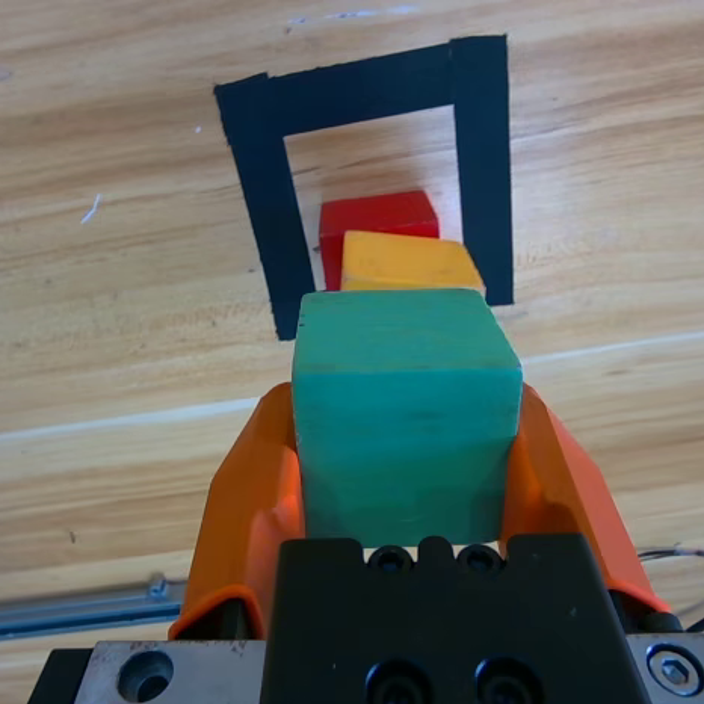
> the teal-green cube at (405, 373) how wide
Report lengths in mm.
Approximately 42mm.
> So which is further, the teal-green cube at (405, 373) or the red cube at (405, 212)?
The red cube.
